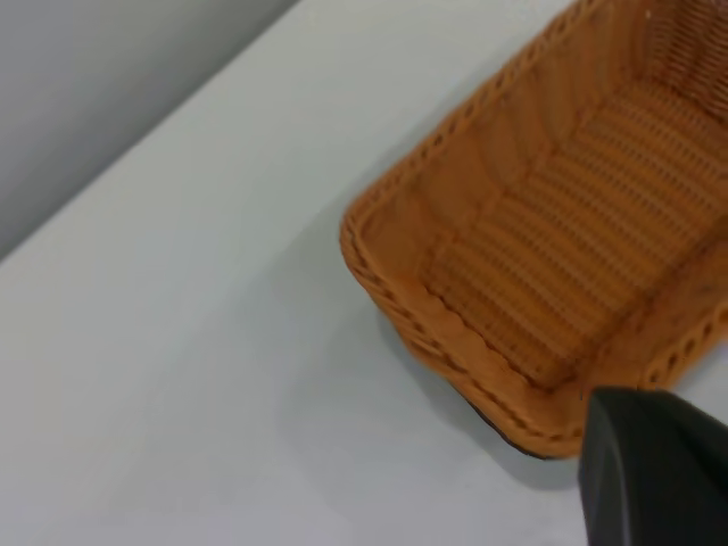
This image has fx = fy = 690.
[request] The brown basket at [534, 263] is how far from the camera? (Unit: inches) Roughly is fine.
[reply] roughly 20 in
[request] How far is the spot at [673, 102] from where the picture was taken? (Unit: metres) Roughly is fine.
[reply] roughly 0.53 m
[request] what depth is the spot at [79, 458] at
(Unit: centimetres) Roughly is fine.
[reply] roughly 58 cm
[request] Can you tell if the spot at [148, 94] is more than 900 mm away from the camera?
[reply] no
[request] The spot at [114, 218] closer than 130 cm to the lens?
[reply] yes
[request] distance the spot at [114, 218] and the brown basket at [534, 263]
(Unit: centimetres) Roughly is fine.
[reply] roughly 40 cm
